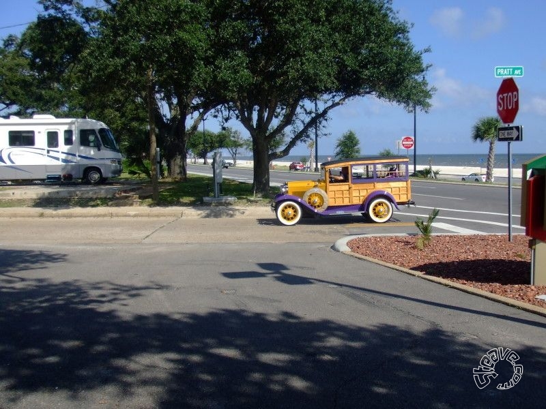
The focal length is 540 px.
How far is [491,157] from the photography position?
41.6 meters

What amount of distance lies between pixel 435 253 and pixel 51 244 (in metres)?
8.46

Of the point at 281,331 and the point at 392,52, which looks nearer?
the point at 281,331

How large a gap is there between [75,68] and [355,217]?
1368cm

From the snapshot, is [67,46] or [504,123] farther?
[67,46]

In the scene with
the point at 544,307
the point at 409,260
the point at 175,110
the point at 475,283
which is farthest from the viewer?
the point at 175,110

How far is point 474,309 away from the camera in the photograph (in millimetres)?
6219

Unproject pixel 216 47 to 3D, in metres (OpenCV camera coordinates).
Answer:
(-1.66, -4.59, 15.77)

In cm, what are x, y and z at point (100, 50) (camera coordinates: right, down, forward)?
(-483, -433, 1515)

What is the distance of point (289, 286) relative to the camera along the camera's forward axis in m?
7.57

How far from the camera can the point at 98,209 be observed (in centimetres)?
1772

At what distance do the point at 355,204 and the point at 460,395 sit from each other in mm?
11104

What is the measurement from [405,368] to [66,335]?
3.34 meters

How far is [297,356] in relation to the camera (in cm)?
484

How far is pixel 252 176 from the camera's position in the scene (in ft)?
145

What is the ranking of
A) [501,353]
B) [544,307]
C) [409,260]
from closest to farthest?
1. [501,353]
2. [544,307]
3. [409,260]

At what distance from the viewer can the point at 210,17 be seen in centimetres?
1553

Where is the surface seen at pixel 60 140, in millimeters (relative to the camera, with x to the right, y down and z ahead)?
(-9626, -2889, 24469)

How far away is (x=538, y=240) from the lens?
6.92m

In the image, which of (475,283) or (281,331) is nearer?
(281,331)

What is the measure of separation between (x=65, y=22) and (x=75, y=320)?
17.7 metres

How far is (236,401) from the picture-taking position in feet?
13.1

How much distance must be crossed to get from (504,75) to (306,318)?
607cm
